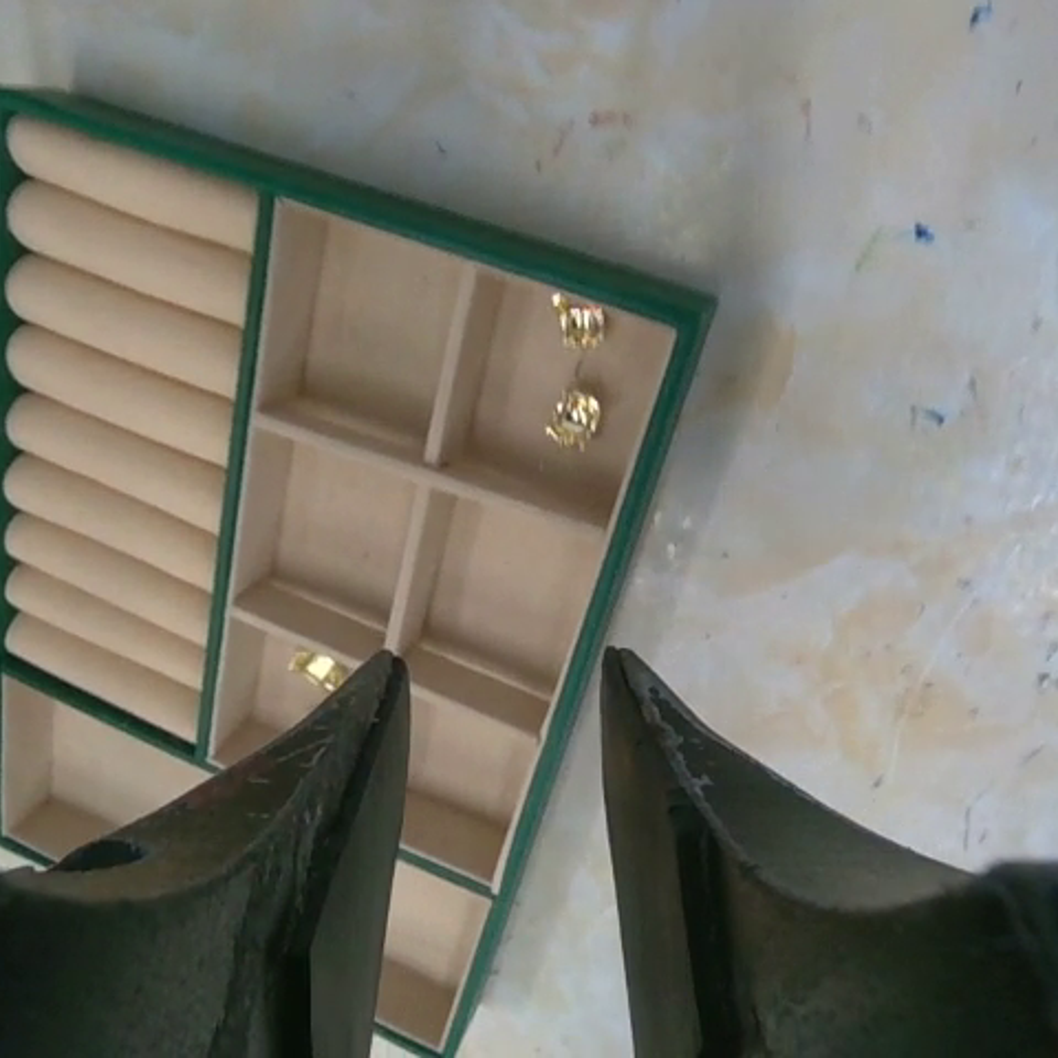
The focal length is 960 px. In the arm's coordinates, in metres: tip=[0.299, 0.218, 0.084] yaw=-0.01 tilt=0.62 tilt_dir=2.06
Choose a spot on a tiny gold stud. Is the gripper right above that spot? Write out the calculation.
Tiny gold stud: at (571, 430)
Going straight down, the gripper lands at: (585, 563)
Error right in the picture ~ -0.008 m
Error up in the picture ~ 0.024 m
Picture right, in the arm's axes = (cos(yaw), sin(yaw)) = (cos(-0.01), sin(-0.01)) = (1.000, -0.010)
Picture up, in the arm's axes = (-sin(yaw), cos(yaw)) = (0.010, 1.000)
Move = error right * picture right + error up * picture up = -0.008 * (1.000, -0.010) + 0.024 * (0.010, 1.000) = (-0.008, 0.024) m
Goal = tip + move = (0.299, 0.218) + (-0.008, 0.024) = (0.291, 0.242) m
Distance to move = sqrt((-0.008)**2 + 0.024**2) = 0.025 m
Lined up (within 0.02 m)? 0.025 >= 0.02, so no
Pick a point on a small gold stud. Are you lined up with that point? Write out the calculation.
Small gold stud: at (318, 666)
Going straight down, the gripper lands at: (585, 563)
Error right in the picture ~ -0.074 m
Error up in the picture ~ -0.043 m
Picture right, in the arm's axes = (cos(yaw), sin(yaw)) = (cos(-0.01), sin(-0.01)) = (1.000, -0.010)
Picture up, in the arm's axes = (-sin(yaw), cos(yaw)) = (0.010, 1.000)
Move = error right * picture right + error up * picture up = -0.074 * (1.000, -0.010) + (-0.043) * (0.010, 1.000) = (-0.074, -0.042) m
Goal = tip + move = (0.299, 0.218) + (-0.074, -0.042) = (0.225, 0.176) m
Distance to move = sqrt((-0.074)**2 + (-0.042)**2) = 0.085 m
Lined up (within 0.02 m)? 0.085 >= 0.02, so no
